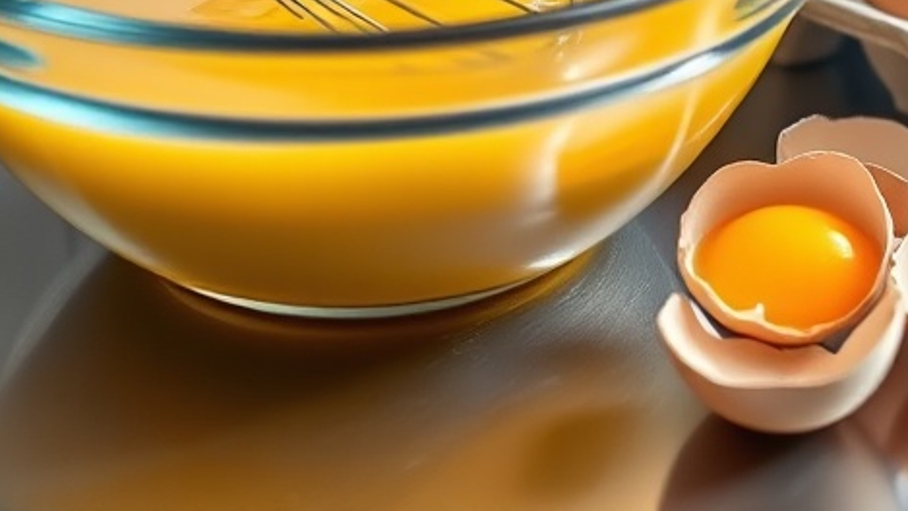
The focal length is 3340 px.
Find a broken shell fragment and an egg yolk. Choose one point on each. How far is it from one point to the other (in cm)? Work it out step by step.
Broken shell fragment: pixel (781, 368), depth ≈ 69.5 cm
Egg yolk: pixel (790, 264), depth ≈ 70.9 cm
Offset in the image plane ≈ 2.1 cm
Depth offset = 70.9 - 69.5 = 1.4 cm
Total distance = √(offset in the image plane² + depth offset²) = √(2.1² + 1.4²) = 2.5 cm
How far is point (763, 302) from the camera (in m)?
0.71
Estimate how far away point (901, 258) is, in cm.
71.7
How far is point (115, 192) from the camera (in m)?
0.68
